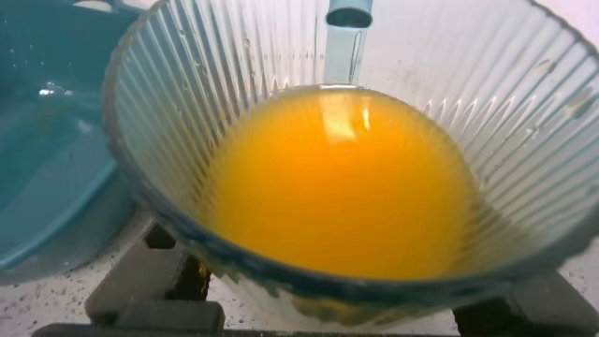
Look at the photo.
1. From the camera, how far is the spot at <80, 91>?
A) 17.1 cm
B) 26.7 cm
B
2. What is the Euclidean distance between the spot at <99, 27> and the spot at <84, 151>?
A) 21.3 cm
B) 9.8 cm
B
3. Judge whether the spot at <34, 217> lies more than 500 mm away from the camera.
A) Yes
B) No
B
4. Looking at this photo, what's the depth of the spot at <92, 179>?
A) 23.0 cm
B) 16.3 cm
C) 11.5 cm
A
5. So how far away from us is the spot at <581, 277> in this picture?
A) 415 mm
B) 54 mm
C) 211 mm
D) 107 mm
C
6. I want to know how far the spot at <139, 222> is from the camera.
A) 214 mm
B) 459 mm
A
